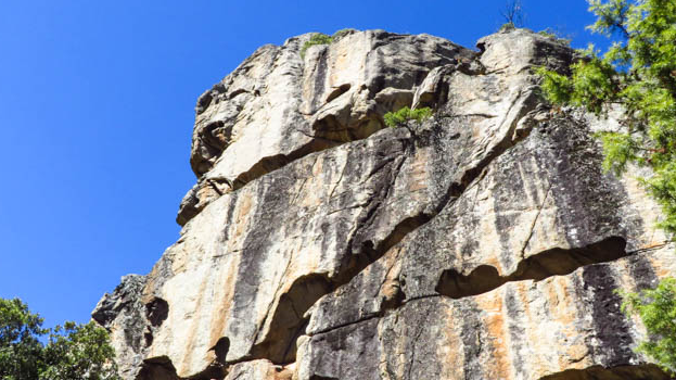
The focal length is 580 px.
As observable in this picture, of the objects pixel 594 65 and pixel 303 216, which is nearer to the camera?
pixel 594 65

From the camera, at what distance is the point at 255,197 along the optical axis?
2197 cm

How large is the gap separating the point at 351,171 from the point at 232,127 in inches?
327

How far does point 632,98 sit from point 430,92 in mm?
10315

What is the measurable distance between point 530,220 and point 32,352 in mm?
18016

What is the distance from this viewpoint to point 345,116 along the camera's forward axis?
22.6 metres

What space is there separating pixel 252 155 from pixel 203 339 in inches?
309

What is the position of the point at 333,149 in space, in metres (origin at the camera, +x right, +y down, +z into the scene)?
(-0.16, -1.50, 21.56)

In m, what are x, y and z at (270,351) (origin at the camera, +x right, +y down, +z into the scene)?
(-2.14, 5.12, 18.31)

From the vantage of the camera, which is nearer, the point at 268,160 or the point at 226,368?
the point at 226,368

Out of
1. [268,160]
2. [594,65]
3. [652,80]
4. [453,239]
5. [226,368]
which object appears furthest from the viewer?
[268,160]

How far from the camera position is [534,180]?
1531 cm

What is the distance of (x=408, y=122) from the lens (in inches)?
805

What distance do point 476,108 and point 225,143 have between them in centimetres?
1203

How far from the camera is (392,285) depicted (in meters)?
16.4

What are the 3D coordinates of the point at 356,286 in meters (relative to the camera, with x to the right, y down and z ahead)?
(0.55, 2.86, 17.18)

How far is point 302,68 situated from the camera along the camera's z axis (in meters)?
26.7

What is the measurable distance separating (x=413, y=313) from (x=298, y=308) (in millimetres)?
4562

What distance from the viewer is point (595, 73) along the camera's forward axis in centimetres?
1254

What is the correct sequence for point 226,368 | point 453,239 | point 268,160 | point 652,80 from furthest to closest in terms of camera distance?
point 268,160 → point 226,368 → point 453,239 → point 652,80

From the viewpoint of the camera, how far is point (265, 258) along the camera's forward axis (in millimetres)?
19725

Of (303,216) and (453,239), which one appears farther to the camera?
(303,216)

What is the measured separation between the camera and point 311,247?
18.8m
